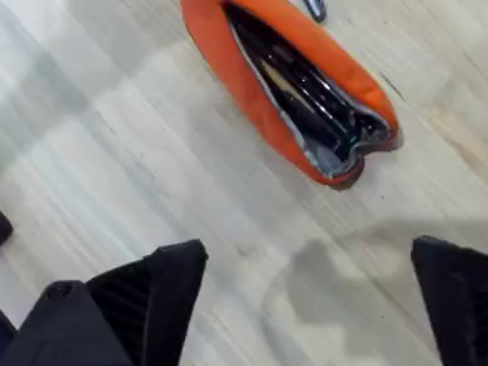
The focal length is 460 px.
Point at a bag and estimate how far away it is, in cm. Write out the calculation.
Position in the image: (289, 80)
Opposite edges: (246, 116), (328, 35)
Size in the image = sqrt((328 - 246)^2 + (116 - 35)^2) = 115 px
True size ≈ 9.4 cm
Distance from the camera = focal length * true size / size in the image = 460 * 9.4 / 115 = 37.6 cm
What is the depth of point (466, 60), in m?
0.410
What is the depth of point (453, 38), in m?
0.411
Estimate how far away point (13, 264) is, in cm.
48.0
